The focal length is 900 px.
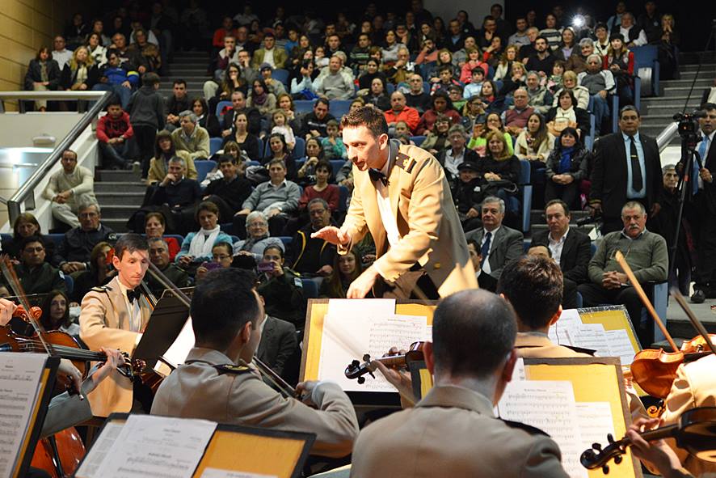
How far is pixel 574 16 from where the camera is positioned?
39.8 ft

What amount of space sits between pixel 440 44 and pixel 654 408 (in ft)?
31.2

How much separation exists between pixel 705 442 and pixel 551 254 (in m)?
4.48

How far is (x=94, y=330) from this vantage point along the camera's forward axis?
3.96 metres

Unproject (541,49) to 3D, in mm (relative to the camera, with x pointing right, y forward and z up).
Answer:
(2160, 10562, 2222)

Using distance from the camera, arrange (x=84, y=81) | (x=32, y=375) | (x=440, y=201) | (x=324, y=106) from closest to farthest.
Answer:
(x=32, y=375), (x=440, y=201), (x=324, y=106), (x=84, y=81)

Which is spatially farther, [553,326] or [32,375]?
[553,326]

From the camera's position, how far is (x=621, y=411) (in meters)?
2.32

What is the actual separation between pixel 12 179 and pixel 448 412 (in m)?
9.24

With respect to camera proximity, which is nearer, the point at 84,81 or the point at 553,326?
the point at 553,326

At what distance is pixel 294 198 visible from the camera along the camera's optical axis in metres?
7.79

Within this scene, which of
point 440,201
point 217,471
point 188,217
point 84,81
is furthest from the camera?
point 84,81

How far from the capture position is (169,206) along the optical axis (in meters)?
8.19

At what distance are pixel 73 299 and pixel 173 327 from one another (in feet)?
11.4

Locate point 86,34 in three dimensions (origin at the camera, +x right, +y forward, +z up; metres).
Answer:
(-3.79, 12.57, 2.86)

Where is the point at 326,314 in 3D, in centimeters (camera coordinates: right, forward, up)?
(-12, 354, -30)

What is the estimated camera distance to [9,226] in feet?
29.0

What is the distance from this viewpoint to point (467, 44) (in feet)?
36.7

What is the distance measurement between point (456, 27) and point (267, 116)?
3488mm

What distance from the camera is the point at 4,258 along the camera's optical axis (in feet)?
11.6

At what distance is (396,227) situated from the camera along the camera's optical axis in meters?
3.80

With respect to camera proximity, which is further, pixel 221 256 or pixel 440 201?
pixel 221 256

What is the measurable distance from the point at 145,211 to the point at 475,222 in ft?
9.77
